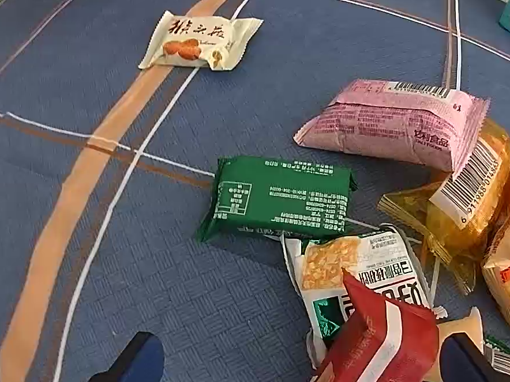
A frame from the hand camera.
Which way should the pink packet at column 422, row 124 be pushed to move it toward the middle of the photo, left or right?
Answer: Left.
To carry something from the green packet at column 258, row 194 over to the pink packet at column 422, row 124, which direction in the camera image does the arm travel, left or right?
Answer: Right.
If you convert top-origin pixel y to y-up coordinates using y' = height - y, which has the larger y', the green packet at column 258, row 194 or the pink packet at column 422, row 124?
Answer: The pink packet.
